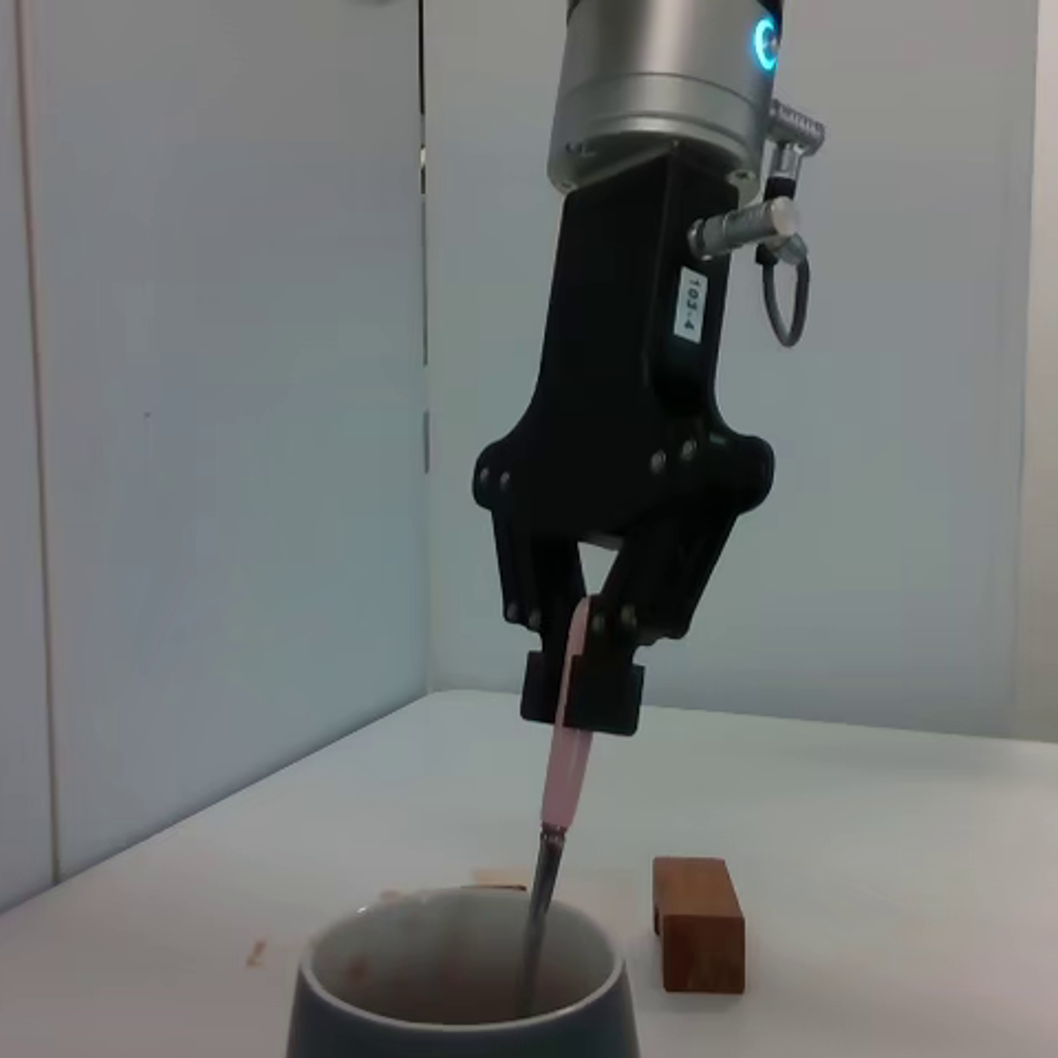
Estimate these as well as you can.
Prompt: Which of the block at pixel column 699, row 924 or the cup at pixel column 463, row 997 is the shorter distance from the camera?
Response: the cup

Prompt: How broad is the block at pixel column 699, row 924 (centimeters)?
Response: approx. 3.3 centimeters

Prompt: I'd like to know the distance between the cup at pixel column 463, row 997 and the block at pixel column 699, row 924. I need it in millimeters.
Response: approx. 158 millimeters

